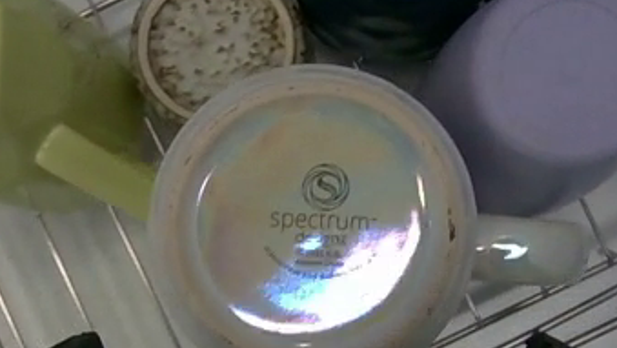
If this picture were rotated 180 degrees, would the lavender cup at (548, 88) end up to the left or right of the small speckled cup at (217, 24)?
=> Left.
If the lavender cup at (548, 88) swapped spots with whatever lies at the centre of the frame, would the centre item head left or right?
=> Right.
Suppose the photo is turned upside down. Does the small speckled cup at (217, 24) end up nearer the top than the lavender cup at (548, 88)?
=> No.
